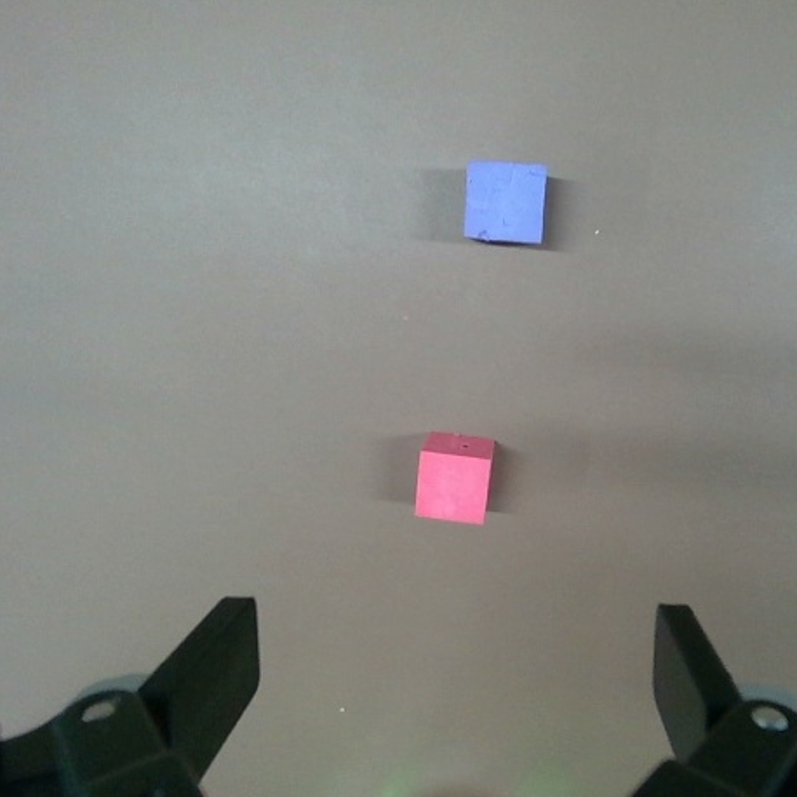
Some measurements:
<question>Is advancing the gripper 0.8 m too little to take its fingertips up to the red-pink cube at (453,474)?</question>
<answer>no</answer>
<question>In which horizontal direction in the image must the red-pink cube at (453,474) be moved to line up with the gripper?</question>
<answer>right</answer>
<question>Which side should the gripper move toward to increase its distance from the blue-purple cube at (503,213)?</question>
<answer>left</answer>
